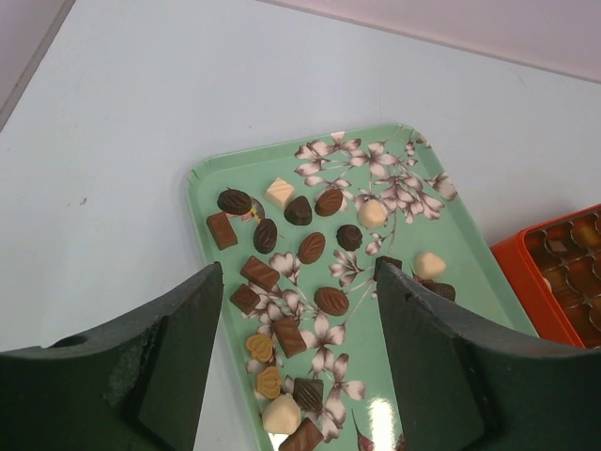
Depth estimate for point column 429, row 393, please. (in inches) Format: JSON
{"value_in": 3.5}
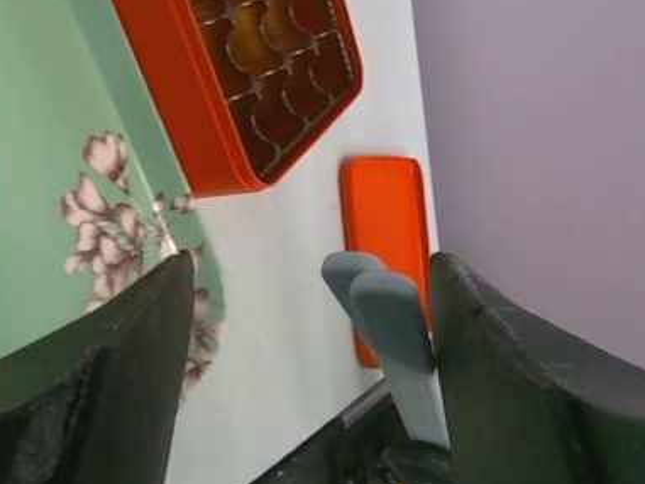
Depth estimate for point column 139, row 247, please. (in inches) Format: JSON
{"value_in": 13.5}
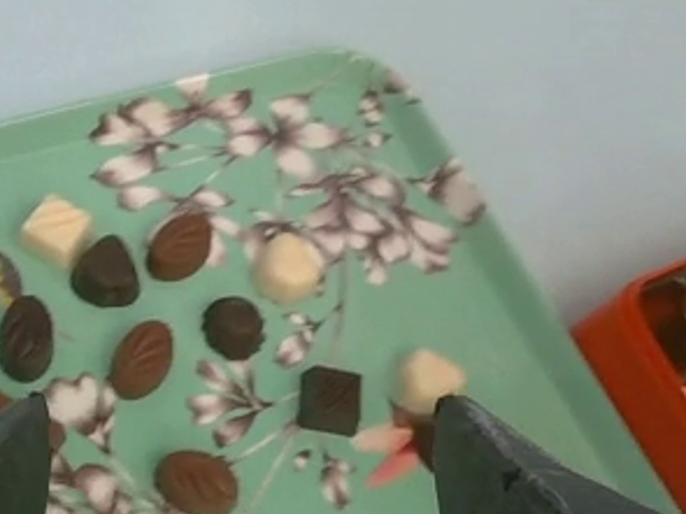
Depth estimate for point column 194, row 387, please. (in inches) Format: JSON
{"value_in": 15.4}
